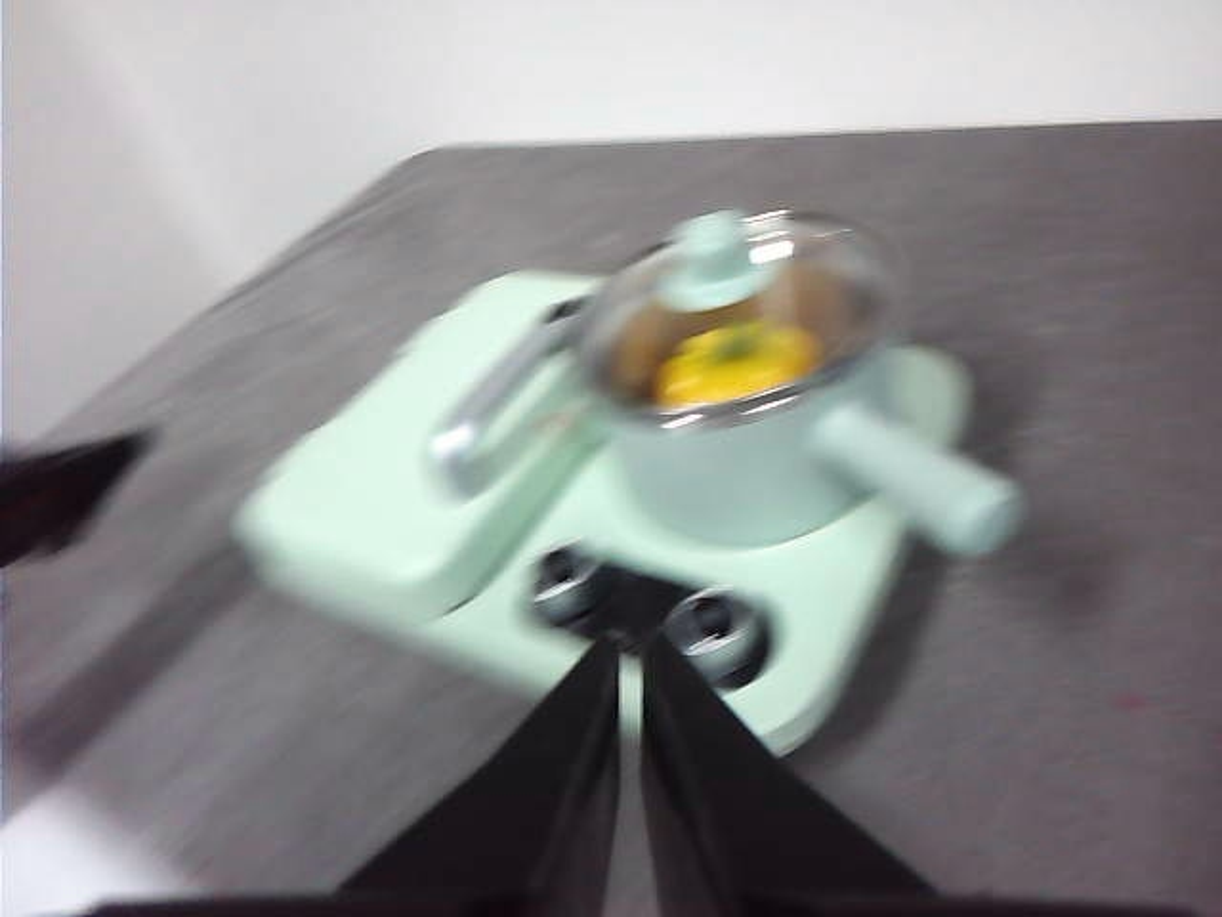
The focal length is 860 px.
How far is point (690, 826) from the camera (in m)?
0.081
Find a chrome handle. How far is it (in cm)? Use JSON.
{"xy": [455, 447], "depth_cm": 43.7}
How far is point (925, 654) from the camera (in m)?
0.412
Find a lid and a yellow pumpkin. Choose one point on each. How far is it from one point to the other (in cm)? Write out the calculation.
Lid: pixel (690, 333), depth ≈ 46.8 cm
Yellow pumpkin: pixel (745, 358), depth ≈ 44.3 cm
Offset in the image plane ≈ 3.1 cm
Depth offset = 46.8 - 44.3 = 2.5 cm
Straight-line distance = √(offset in the image plane² + depth offset²) = √(3.1² + 2.5²) = 4.0 cm
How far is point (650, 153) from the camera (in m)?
0.908
